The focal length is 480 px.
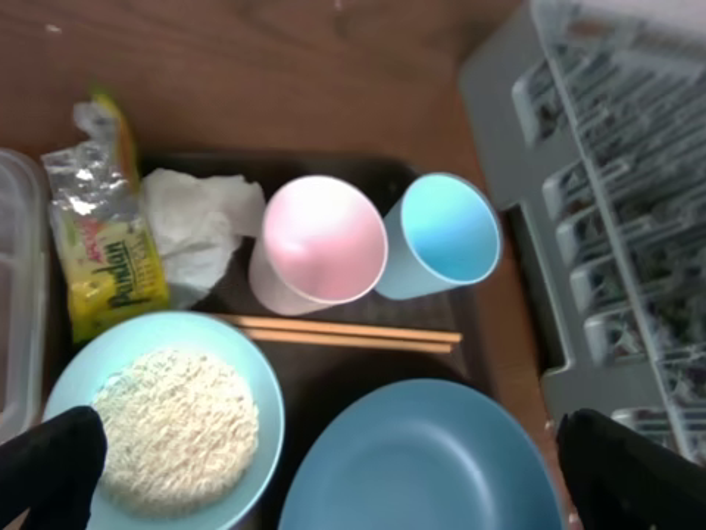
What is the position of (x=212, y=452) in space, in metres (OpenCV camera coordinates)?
(-0.082, 0.109, 0.273)

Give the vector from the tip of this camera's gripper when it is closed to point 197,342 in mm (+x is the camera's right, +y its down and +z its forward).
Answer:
(-89, 13, 189)

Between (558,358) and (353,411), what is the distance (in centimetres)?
20.6

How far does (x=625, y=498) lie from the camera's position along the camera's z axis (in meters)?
0.08

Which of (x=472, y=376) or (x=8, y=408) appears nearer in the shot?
(x=8, y=408)

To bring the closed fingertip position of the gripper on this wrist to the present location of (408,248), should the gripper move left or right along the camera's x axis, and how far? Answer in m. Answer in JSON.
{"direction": "right", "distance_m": 0.037}

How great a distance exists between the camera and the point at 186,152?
1.135ft

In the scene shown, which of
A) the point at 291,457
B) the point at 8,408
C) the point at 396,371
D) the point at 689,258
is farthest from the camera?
the point at 689,258

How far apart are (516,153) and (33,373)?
15.48 inches

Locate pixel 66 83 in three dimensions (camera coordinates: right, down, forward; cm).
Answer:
(-20.1, -12.8, 32.6)

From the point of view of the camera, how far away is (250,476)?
0.27m

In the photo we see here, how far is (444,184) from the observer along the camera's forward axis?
0.33 meters

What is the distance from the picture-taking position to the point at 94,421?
0.09 meters

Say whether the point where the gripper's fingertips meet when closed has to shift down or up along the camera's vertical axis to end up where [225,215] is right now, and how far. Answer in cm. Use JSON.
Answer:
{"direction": "up", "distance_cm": 6.7}

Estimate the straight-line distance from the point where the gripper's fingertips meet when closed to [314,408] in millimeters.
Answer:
238

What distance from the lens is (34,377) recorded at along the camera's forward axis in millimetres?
207

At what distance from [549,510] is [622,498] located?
292 mm

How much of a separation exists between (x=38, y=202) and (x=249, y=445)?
170mm

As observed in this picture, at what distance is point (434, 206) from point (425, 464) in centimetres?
18.3

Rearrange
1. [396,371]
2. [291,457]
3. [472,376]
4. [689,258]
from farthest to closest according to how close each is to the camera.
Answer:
1. [689,258]
2. [472,376]
3. [396,371]
4. [291,457]

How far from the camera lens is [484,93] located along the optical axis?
0.46 m

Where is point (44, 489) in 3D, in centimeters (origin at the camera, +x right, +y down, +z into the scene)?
(-4.9, 3.6, 7.4)

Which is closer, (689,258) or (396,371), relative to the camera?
(396,371)

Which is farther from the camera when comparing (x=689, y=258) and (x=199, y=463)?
(x=689, y=258)

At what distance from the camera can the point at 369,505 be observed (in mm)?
315

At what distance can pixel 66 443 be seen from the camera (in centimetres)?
7.9

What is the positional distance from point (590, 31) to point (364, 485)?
473 millimetres
